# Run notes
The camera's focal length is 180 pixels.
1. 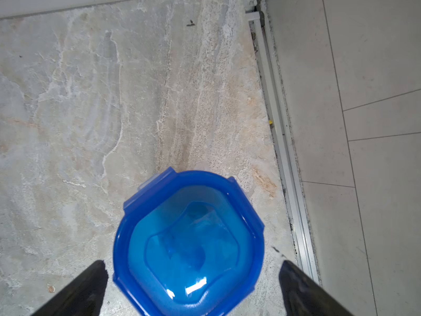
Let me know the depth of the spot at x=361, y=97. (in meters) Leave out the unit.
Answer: 0.238
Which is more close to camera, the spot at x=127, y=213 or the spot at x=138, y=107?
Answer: spot at x=127, y=213
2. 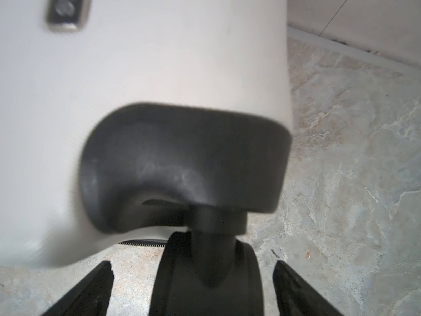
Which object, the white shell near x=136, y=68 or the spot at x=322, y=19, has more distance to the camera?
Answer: spot at x=322, y=19
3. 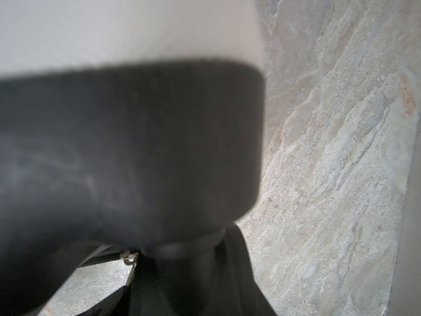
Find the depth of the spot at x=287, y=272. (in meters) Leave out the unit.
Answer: 0.269
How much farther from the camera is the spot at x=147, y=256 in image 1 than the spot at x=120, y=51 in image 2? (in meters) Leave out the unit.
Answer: 0.033
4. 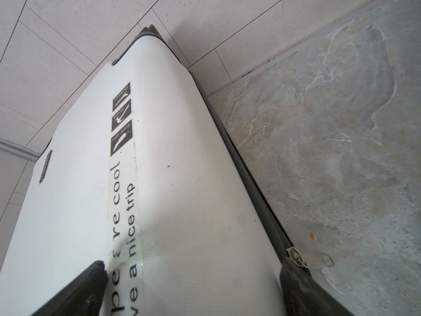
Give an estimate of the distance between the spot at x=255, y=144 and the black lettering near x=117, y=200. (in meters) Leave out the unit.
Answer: 0.265
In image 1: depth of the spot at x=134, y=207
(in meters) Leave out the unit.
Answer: 0.088
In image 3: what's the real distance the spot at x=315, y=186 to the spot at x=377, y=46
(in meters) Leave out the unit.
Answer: 0.198
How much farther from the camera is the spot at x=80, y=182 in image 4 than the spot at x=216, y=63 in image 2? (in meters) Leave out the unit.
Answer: 0.083
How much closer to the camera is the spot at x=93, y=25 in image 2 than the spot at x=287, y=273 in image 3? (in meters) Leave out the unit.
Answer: 0.207
